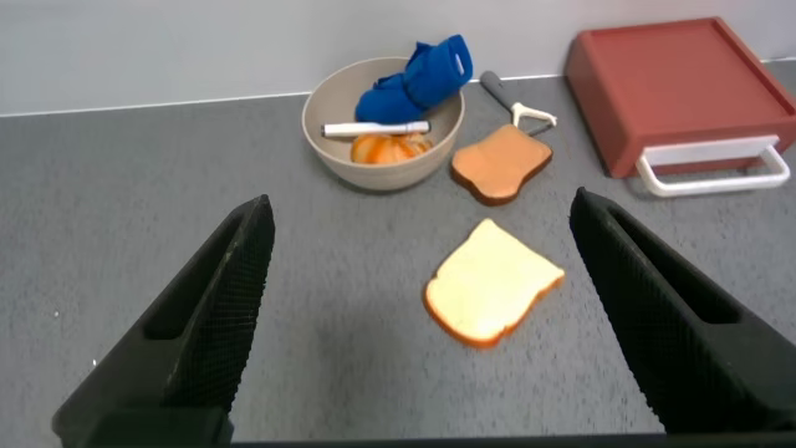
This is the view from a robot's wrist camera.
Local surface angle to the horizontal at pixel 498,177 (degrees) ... 3
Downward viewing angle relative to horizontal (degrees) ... 56
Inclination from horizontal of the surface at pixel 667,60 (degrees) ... 1
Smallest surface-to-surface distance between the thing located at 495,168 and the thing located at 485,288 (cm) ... 2.9
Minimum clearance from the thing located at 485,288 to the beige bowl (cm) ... 7.4
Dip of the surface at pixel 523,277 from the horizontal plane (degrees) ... 1
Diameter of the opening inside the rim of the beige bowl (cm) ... 18.2
